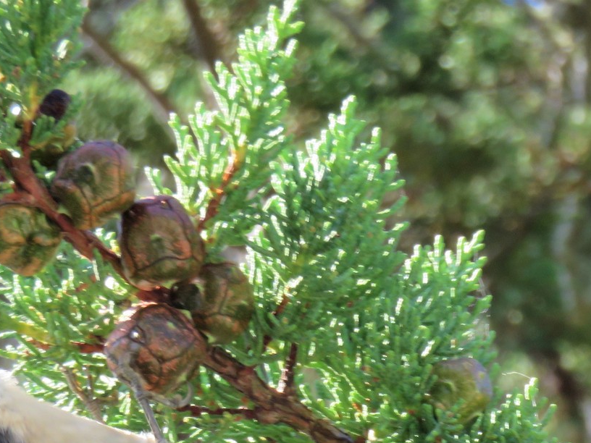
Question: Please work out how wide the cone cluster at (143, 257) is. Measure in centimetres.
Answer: roughly 4 cm

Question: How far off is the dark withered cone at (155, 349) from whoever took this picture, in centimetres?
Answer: roughly 35 cm

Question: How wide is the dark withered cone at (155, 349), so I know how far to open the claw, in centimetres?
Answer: roughly 3 cm

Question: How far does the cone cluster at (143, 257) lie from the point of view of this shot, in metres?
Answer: roughly 0.35 m

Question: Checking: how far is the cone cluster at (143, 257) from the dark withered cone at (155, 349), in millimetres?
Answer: roughly 25 mm

